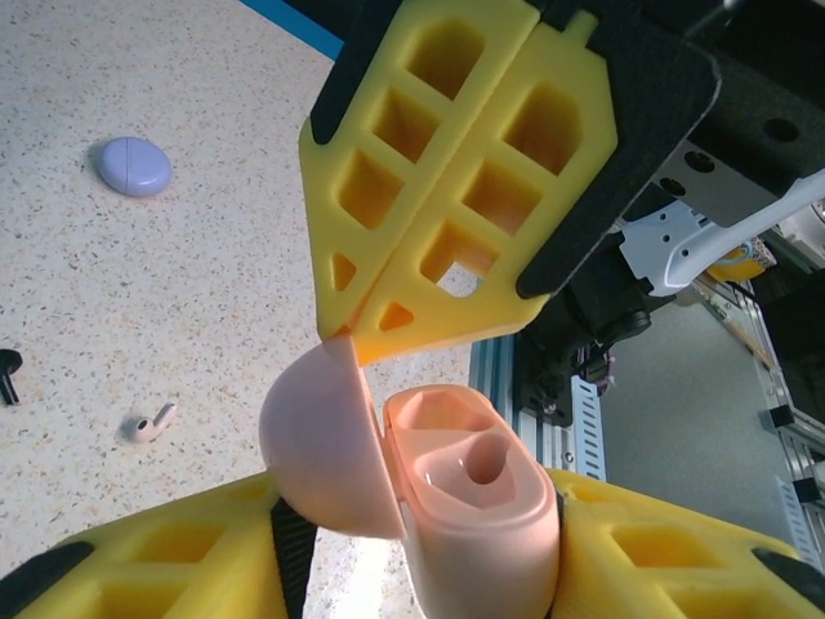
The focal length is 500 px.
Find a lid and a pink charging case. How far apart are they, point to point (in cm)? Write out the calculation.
Lid: pixel (322, 445), depth ≈ 6.8 cm
Pink charging case: pixel (475, 522), depth ≈ 6.5 cm
Difference across the image ≈ 2.2 cm
Depth difference = 6.8 - 6.5 = 0.3 cm
Straight-line distance = √(difference across the image² + depth difference²) = √(2.2² + 0.3²) = 2.2 cm
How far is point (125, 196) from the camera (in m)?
0.38
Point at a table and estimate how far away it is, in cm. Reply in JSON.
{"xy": [194, 297], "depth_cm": 36.5}
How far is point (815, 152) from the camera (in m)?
0.10
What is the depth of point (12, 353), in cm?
28.4
